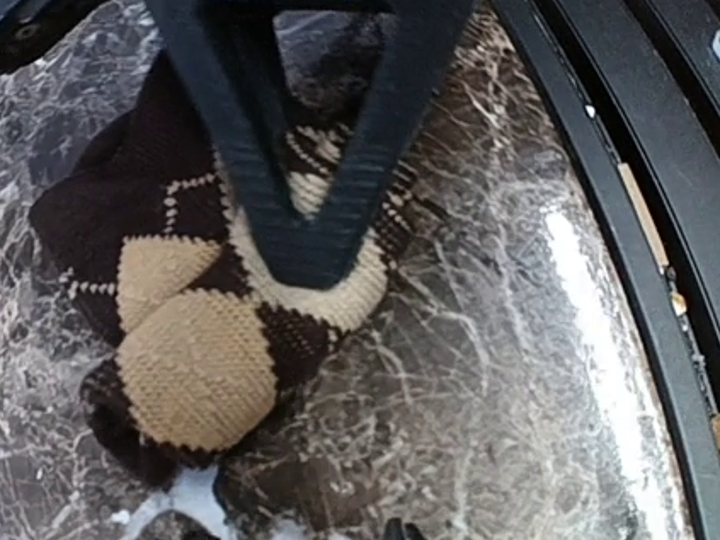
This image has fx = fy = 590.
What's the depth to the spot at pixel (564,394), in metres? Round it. 0.13
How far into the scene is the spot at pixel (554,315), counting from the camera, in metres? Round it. 0.13
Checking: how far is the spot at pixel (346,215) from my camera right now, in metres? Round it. 0.12
